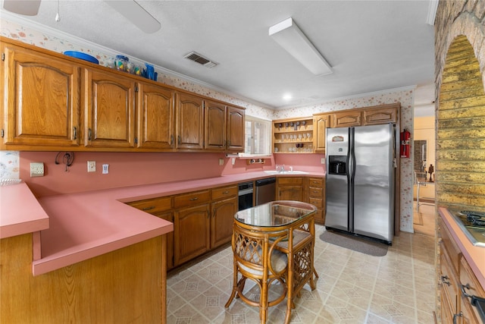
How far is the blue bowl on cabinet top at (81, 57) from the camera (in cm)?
187.8
